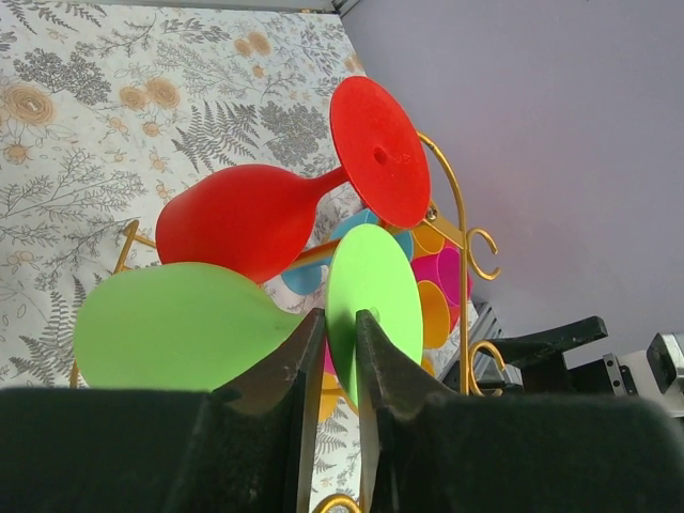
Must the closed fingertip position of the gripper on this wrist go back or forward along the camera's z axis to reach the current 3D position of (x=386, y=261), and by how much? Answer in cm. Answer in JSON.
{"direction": "forward", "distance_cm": 3.0}

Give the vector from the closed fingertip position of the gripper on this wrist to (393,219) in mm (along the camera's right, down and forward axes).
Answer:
(26, -38, 41)

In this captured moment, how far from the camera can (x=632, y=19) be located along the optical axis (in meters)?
0.630

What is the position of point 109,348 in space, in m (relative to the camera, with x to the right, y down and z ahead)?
(-0.093, 0.034, 0.163)

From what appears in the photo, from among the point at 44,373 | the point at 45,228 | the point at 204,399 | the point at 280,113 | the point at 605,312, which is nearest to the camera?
the point at 204,399

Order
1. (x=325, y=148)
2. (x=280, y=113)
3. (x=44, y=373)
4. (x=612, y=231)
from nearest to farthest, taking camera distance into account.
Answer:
(x=44, y=373) < (x=280, y=113) < (x=325, y=148) < (x=612, y=231)

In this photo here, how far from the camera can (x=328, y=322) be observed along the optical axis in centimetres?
13.4

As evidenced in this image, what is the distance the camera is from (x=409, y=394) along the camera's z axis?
0.243 feet

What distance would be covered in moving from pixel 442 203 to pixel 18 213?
753mm

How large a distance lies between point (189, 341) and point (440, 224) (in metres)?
0.150

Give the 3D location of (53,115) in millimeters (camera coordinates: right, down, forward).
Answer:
(-294, -148, 416)

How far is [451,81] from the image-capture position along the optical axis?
0.813 m

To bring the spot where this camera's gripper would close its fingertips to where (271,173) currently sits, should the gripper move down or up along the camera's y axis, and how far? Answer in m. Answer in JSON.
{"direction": "up", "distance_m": 0.072}

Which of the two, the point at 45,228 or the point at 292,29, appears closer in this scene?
the point at 45,228

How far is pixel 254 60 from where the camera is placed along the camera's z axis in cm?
63.6

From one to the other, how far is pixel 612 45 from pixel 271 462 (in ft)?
2.723

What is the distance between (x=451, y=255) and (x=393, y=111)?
1.318 feet

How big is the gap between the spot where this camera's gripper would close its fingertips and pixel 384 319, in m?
0.029

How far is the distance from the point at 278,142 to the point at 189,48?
0.169 metres

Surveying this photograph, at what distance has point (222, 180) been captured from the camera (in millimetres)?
255

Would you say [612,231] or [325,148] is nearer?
[325,148]

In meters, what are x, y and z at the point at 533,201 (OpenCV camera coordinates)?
(0.374, -0.120, 0.816)

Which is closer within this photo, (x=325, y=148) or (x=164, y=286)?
(x=164, y=286)

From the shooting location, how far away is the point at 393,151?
0.212m

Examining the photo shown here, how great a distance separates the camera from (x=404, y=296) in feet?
0.615

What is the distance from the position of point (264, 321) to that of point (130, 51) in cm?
47.6

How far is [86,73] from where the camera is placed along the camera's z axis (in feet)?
1.471
